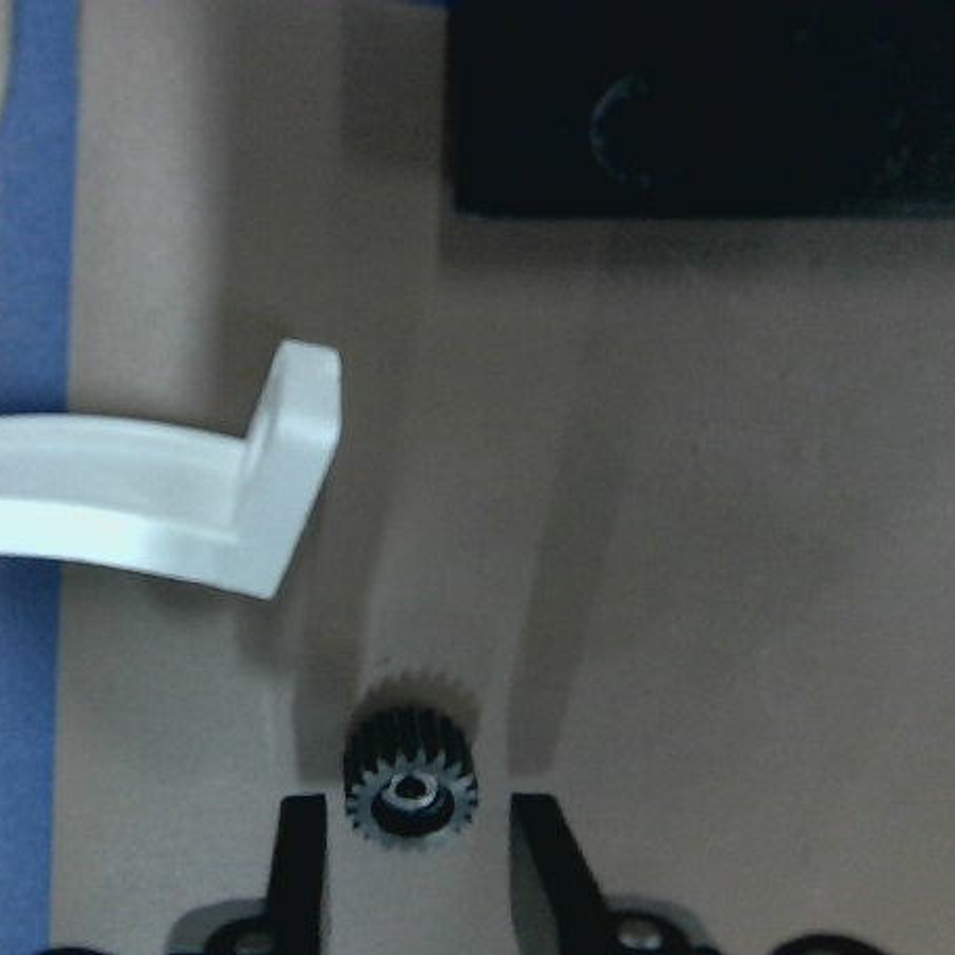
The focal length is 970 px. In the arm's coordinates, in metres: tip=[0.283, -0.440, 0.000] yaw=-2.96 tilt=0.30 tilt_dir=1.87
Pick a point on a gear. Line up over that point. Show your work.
Gear: pixel (409, 773)
Where the gripper would land: (418, 854)
Offset right in the image ≈ -0.002 m
Offset up in the image ≈ 0.016 m
Image right, in the arm's axes = (cos(yaw), sin(yaw)) = (cos(-2.96), sin(-2.96)) = (-0.984, -0.181)
Image up, in the arm's axes = (-sin(yaw), cos(yaw)) = (0.181, -0.984)
Move = offset right × image right + offset up × image up = -0.002 × (-0.984, -0.181) + 0.016 × (0.181, -0.984) = (0.005, -0.015) m
Target = tip + move = (0.283, -0.440) + (0.005, -0.015) = (0.288, -0.455) m
Distance to move = √(0.005² + (-0.015)²) = 0.016 m
Already lined up (within 0.02 m)? 0.016 < 0.02, so yes
